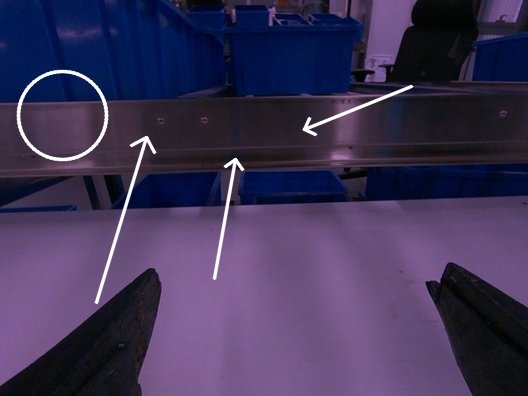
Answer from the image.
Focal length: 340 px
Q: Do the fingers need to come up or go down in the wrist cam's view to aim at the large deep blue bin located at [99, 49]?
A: Up
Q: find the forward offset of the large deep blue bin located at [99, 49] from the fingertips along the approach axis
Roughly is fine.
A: Around 0.38 m
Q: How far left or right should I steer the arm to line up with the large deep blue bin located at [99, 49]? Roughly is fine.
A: Left 0.22 m
